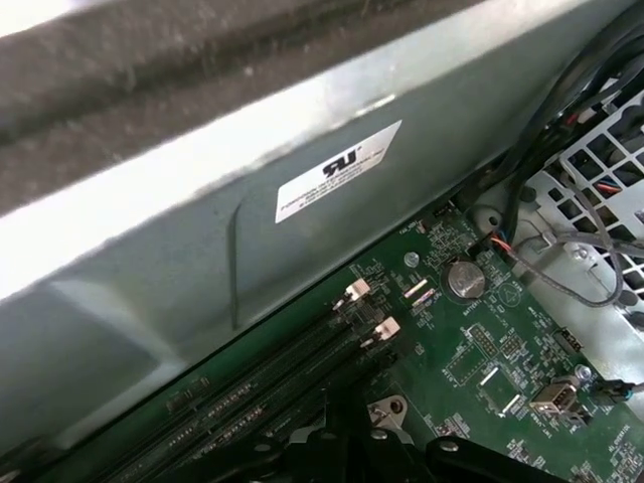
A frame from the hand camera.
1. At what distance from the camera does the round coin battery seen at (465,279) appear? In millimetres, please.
196 millimetres.
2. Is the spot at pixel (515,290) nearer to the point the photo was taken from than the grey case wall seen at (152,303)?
No
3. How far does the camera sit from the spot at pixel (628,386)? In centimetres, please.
I'd estimate 18.0 centimetres.
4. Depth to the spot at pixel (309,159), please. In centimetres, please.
It's roughly 6.9 centimetres from the lens.
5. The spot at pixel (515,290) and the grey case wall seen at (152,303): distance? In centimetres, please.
Straight line: 18.5 centimetres.
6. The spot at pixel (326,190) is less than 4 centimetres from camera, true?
No
